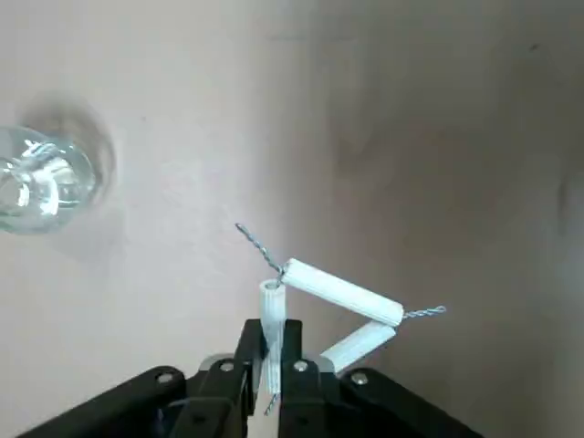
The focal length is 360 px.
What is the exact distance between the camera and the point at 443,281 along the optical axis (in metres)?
0.319

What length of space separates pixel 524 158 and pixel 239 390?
29.2 centimetres

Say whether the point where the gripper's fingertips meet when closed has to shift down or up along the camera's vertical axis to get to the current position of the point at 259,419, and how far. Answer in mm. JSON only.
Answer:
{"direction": "down", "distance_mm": 153}

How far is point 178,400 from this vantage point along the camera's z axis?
9.4 centimetres

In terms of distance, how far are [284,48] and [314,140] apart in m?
0.071

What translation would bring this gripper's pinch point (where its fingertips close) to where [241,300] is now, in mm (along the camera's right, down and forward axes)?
(-40, 20, 169)

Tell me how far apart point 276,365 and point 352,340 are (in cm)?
3.6

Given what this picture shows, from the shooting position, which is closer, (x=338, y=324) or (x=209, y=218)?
(x=209, y=218)

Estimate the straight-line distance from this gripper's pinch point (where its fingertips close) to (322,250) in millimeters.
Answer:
160

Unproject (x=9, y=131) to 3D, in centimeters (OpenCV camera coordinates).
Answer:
(-21.5, -7.0, 26.6)

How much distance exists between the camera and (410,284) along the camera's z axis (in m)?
0.320

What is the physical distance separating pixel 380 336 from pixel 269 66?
0.209m

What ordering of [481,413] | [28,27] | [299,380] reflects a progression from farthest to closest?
1. [481,413]
2. [28,27]
3. [299,380]

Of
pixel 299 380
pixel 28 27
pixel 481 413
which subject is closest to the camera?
pixel 299 380

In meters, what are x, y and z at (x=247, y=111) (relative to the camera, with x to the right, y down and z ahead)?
(-0.036, -0.088, 0.276)

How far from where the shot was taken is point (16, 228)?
252mm

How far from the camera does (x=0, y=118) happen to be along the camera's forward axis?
0.278m

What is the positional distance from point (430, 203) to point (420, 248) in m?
0.041

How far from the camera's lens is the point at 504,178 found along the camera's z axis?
0.290 m

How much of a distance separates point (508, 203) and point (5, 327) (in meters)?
0.473

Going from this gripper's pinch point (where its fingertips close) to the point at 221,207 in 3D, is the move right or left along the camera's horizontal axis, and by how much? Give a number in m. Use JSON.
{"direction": "left", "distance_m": 0.053}

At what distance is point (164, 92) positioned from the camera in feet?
0.891

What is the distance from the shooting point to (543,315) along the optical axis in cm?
32.9

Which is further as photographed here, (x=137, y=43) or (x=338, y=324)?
(x=338, y=324)

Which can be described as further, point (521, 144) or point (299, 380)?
point (521, 144)

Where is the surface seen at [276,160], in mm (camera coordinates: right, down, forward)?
(-13, -52, 287)

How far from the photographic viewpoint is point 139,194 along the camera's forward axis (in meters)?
0.296
